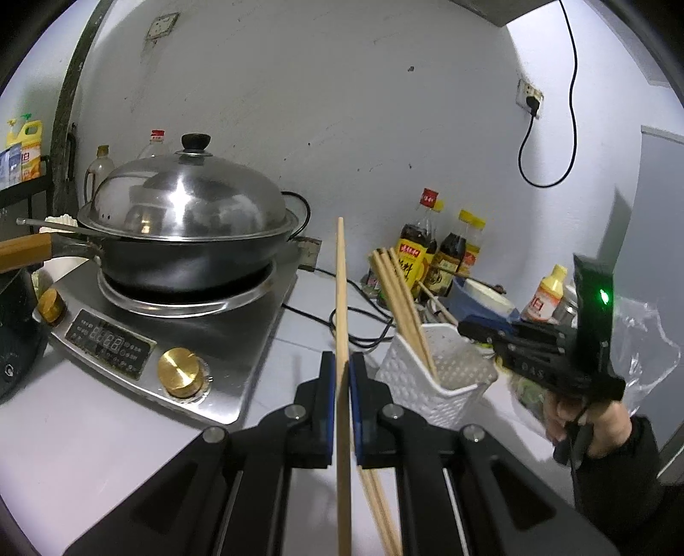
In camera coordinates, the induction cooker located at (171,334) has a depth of 225 millimeters.
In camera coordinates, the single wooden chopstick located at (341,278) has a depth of 169 millimeters.
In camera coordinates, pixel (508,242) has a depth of 606 millimeters.
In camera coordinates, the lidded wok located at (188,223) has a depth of 218 millimeters.
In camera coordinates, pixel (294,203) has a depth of 566 millimeters.
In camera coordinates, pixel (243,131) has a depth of 483 millimeters.
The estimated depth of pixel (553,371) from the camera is 139 millimeters.
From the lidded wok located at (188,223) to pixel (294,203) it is 375 millimeters.
